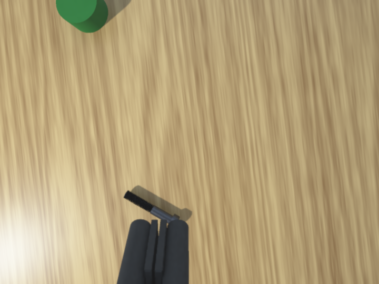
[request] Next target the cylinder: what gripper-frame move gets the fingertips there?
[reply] left by 7.1 centimeters / up by 6.5 centimeters / forward by 17.9 centimeters
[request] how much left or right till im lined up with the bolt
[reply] left by 2.1 centimeters
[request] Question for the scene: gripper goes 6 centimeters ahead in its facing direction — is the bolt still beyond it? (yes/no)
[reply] yes
